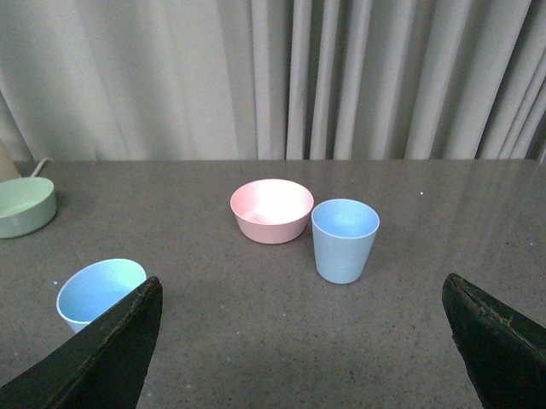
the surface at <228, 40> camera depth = 0.584 m
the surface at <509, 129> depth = 0.652 m
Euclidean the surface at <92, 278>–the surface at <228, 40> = 0.450 m
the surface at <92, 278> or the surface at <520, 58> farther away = the surface at <520, 58>
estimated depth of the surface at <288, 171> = 0.670 m
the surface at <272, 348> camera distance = 0.342 m
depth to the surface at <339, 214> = 0.427 m
